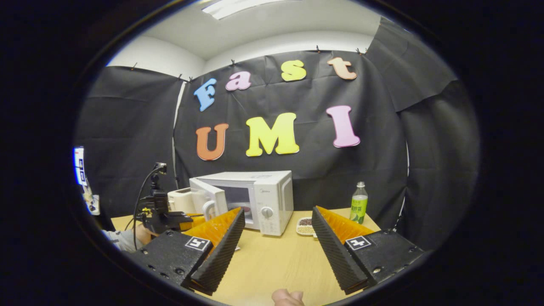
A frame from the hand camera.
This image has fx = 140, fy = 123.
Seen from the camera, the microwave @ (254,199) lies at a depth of 18.3 inches.
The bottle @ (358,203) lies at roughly 15.4 inches from the camera.
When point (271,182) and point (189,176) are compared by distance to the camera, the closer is point (271,182).
